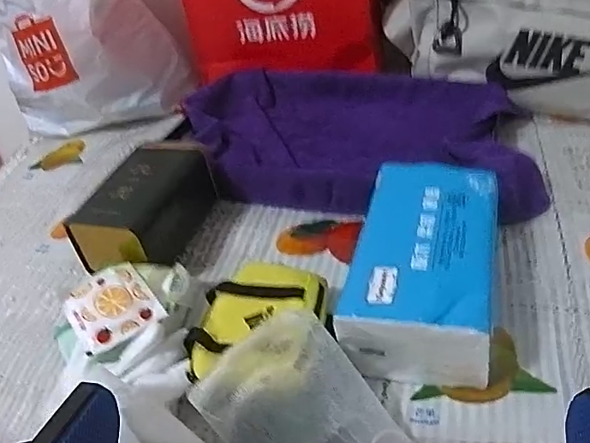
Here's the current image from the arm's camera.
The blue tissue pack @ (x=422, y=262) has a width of 87 millimeters.
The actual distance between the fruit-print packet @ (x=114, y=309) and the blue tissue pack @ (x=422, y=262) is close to 205 millimeters.
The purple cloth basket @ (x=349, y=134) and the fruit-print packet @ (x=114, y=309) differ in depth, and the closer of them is the fruit-print packet.
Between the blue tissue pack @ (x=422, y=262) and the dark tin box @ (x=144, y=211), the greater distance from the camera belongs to the dark tin box.
